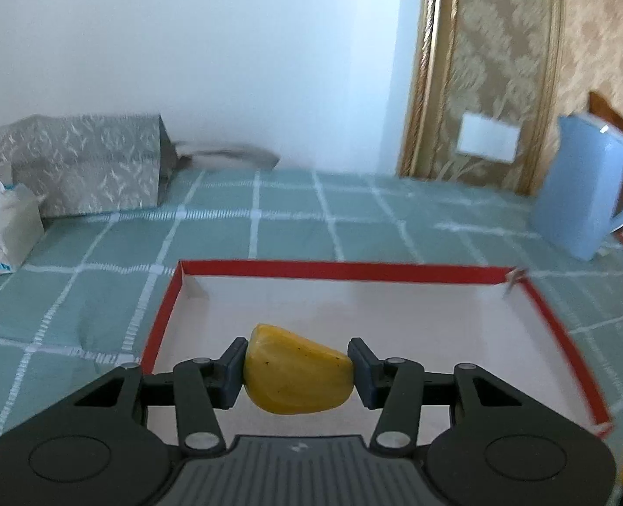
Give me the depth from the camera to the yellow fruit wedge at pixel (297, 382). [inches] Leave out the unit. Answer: 4.7
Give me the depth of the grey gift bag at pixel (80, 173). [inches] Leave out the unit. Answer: 12.9
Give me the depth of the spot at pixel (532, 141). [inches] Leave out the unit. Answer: 25.1
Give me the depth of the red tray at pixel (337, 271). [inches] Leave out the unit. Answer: 10.4
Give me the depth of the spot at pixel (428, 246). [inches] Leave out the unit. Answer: 14.8
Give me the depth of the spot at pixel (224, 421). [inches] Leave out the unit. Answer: 6.6
